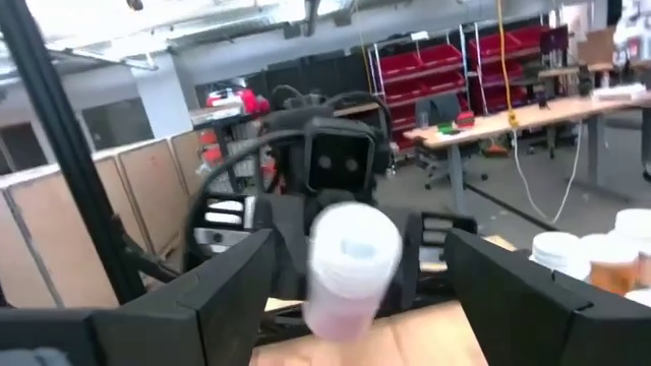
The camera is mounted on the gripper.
In the wrist camera frame, the gripper points at the bottle at (340, 289) by going down.
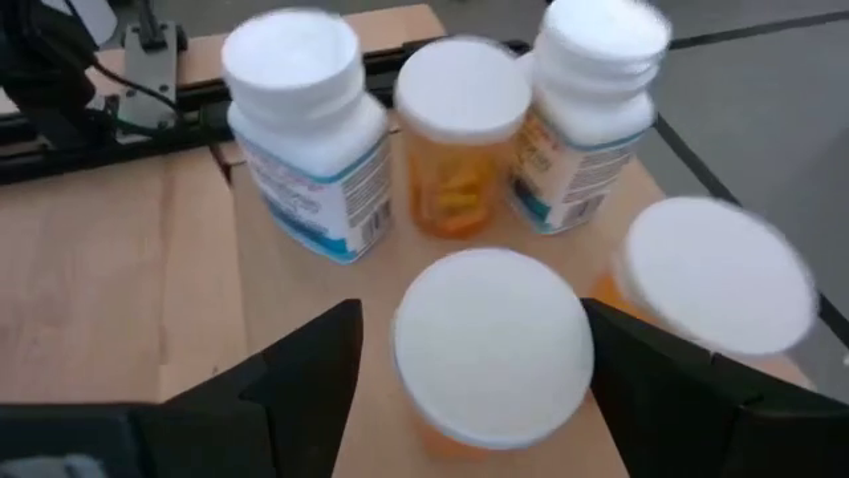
In the wrist camera frame, the gripper points at the bottle at (305, 114) by going up.
